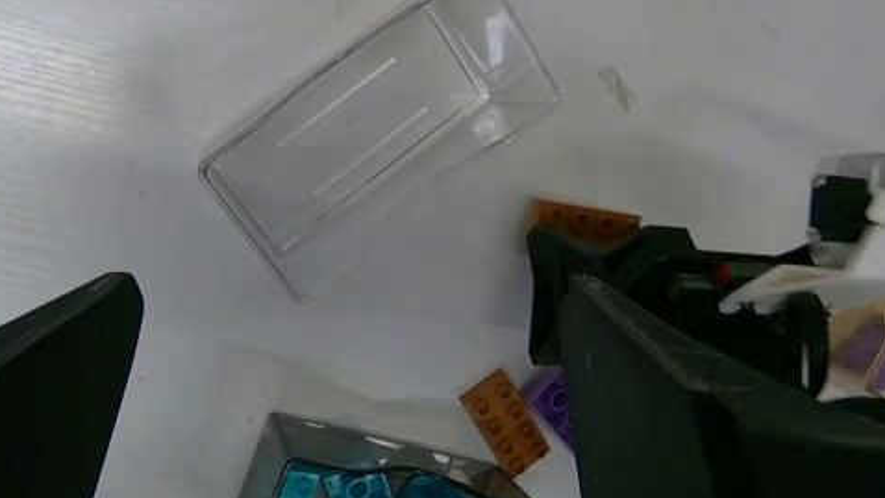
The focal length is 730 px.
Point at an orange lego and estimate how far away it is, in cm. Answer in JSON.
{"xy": [495, 404], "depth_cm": 42.8}
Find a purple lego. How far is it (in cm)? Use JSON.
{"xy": [548, 391], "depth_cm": 42.6}
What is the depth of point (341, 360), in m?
0.405
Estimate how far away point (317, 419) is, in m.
0.407
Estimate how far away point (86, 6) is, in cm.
34.1
